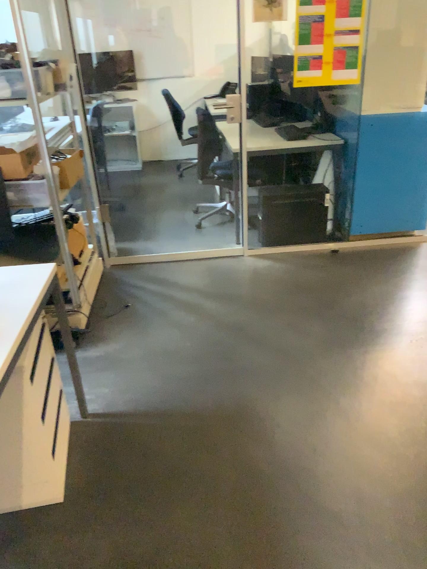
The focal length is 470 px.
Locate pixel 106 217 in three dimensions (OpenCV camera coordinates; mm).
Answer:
(-874, -500, 3910)

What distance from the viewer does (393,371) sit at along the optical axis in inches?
87.1

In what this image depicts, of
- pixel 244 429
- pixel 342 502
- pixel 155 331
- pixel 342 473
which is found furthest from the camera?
pixel 155 331

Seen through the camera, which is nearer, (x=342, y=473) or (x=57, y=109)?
(x=342, y=473)

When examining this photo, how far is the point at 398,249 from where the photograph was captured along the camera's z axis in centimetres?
344

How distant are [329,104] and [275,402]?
244cm

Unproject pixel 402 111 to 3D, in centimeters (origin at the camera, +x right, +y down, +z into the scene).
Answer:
(127, -111, 315)

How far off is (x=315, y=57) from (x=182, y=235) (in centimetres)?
166

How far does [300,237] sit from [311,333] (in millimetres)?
1159

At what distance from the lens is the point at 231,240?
3729 millimetres

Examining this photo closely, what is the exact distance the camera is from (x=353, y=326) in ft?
8.42

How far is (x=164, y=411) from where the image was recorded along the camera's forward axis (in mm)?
2059

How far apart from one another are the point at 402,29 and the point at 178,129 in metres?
1.75

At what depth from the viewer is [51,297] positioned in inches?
70.8

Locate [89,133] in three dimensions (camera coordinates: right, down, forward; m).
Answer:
(-0.80, -0.93, 3.05)

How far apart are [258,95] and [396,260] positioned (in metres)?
1.99

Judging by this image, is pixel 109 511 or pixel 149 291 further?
pixel 149 291

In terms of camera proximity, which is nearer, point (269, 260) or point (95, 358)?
point (95, 358)

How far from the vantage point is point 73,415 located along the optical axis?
2.05m

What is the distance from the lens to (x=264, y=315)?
2719 mm

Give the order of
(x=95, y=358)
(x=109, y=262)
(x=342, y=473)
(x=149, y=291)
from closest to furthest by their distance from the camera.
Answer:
(x=342, y=473) < (x=95, y=358) < (x=149, y=291) < (x=109, y=262)

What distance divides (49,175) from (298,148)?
1909mm

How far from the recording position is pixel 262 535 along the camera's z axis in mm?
1530
